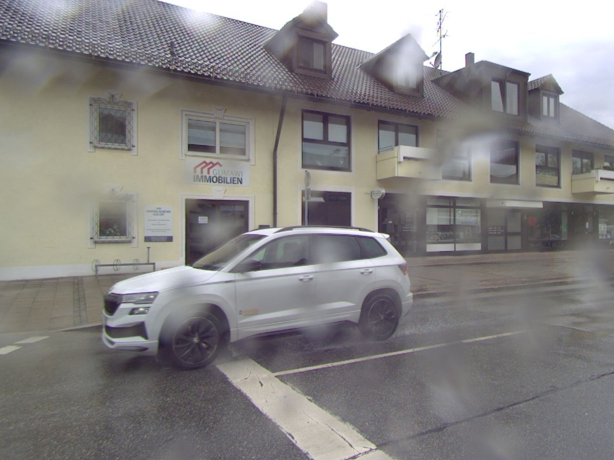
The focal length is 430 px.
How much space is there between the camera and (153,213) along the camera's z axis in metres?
13.6

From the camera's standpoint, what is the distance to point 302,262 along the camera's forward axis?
5459mm

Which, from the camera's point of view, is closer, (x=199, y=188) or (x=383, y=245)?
(x=383, y=245)

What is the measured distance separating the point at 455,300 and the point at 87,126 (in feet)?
37.4

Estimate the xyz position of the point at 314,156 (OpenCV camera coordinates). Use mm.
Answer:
(300, -2721, 16448)

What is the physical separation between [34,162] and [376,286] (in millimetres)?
10920

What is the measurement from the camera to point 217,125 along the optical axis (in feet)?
49.7

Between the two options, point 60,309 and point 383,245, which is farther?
point 60,309

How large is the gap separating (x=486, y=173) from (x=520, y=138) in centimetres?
322

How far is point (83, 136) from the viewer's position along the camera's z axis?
502 inches

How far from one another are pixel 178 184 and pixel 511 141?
17.0m

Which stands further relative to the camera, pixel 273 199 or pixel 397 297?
pixel 273 199

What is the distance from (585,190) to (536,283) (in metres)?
15.8

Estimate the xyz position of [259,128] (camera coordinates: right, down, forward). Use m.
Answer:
(-1.68, -3.47, 15.23)

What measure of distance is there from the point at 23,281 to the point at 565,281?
1562 centimetres

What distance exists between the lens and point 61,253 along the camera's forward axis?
496 inches

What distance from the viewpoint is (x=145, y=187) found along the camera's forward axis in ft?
44.4

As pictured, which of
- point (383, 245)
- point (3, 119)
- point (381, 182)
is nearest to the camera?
point (383, 245)

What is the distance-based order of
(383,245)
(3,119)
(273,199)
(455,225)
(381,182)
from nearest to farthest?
(383,245)
(3,119)
(273,199)
(381,182)
(455,225)

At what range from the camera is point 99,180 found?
42.6ft

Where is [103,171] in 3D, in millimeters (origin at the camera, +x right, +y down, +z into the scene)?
(-6032, -1679, 13007)

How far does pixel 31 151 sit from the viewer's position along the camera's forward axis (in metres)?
12.2

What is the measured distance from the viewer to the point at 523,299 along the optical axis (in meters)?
9.00
